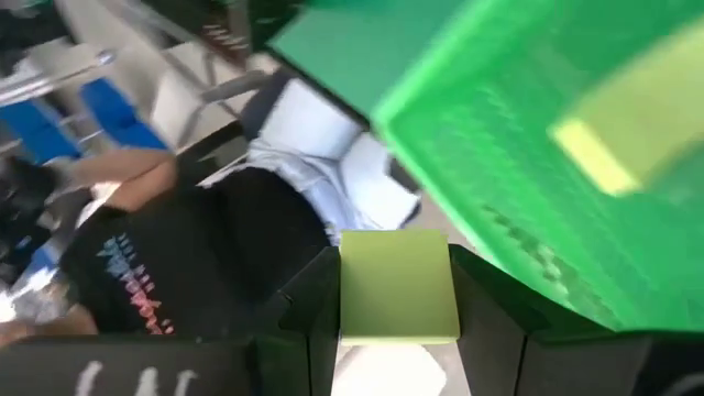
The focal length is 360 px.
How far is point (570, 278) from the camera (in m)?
0.143
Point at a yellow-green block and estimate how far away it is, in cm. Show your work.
Location: (397, 289)
Edges: (399, 231), (400, 342)
Apparent span = √((400 - 399)² + (342 - 231)²) = 111 px
Real span ≈ 2.8 cm
Distance from the camera = focal length × real span / apparent span = 360 × 2.8 / 111 = 9.1 cm
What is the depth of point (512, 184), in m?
0.146
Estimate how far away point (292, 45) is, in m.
0.237
